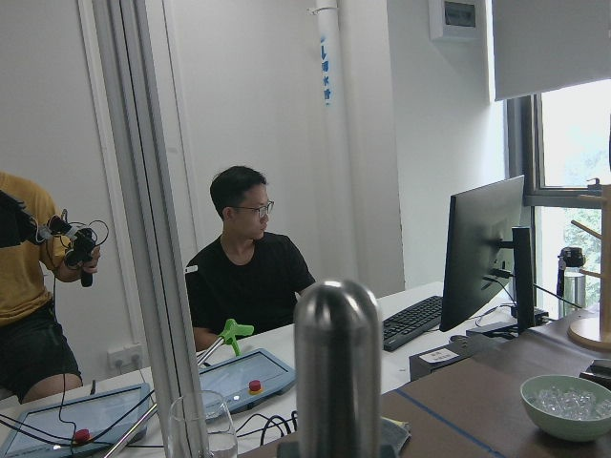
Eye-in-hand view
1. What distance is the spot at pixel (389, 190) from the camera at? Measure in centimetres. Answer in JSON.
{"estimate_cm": 246}
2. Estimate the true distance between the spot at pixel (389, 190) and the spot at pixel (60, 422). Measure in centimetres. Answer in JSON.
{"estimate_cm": 189}
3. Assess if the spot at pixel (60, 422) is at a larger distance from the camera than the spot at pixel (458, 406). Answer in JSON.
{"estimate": true}
